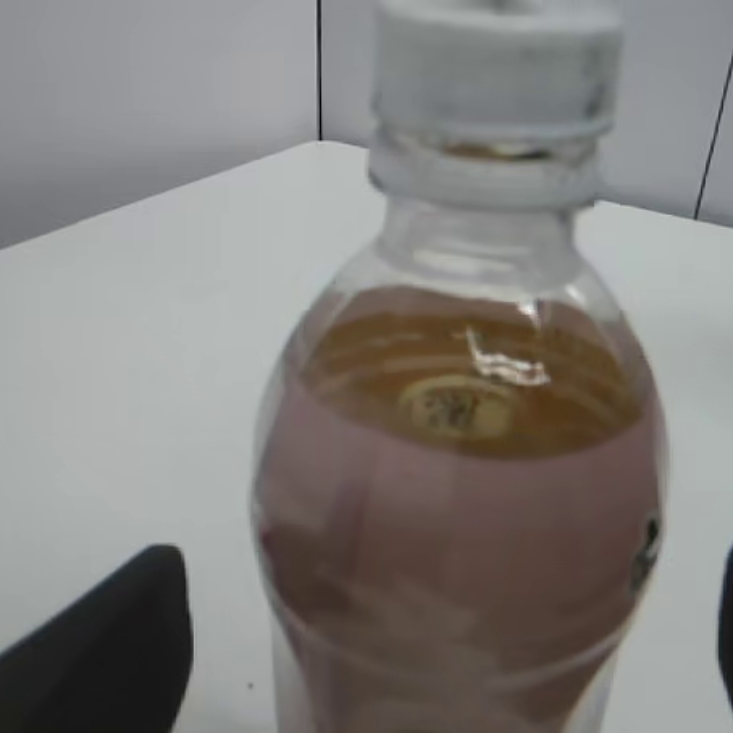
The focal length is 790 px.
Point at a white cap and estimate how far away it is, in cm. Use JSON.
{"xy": [469, 71], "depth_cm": 66.4}
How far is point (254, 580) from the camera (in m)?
0.279
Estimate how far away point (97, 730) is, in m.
0.090
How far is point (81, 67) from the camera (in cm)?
57.5
